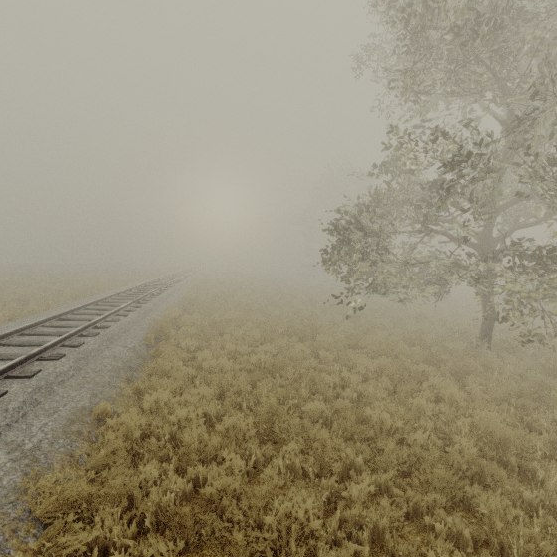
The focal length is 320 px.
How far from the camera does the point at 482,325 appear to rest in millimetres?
12868

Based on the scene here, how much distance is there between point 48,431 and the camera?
4685mm

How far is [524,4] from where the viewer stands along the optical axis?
27.1 ft

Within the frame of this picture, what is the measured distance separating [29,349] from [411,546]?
29.5ft

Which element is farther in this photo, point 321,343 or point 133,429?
point 321,343

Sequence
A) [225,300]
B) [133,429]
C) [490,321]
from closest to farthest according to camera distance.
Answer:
[133,429], [490,321], [225,300]

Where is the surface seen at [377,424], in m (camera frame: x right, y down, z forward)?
(1.83, 2.72, 5.80)

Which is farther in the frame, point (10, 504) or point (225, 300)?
point (225, 300)

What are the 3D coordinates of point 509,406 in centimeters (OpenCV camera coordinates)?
(536, 301, 741)

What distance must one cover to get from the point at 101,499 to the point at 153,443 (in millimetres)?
1192

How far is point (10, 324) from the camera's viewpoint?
34.9 feet

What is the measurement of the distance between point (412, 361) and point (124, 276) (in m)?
32.1

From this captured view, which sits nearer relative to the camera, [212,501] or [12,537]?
[12,537]

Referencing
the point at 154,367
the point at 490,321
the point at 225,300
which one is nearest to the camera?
the point at 154,367

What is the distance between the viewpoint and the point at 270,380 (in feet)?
25.5

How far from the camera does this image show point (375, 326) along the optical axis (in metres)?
16.0

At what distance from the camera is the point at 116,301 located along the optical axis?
50.9 ft

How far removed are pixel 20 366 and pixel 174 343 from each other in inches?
171

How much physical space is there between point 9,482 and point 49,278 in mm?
29056

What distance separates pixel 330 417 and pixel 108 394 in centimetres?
453

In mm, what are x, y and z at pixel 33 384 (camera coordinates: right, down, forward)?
(-4697, 2055, 5901)

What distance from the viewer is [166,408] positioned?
579 centimetres
